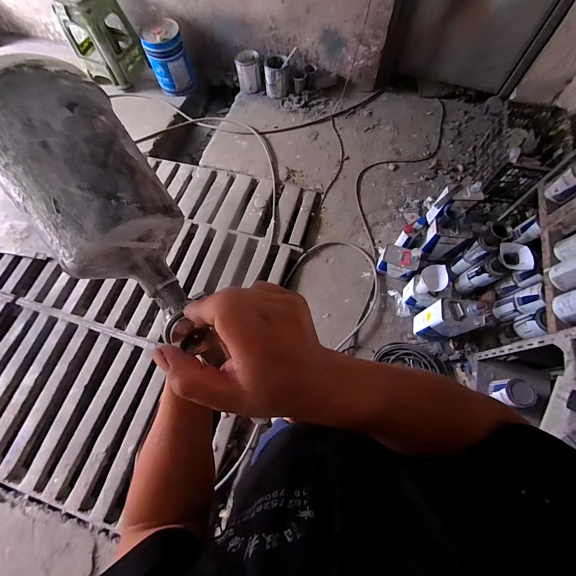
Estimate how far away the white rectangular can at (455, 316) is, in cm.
127.6
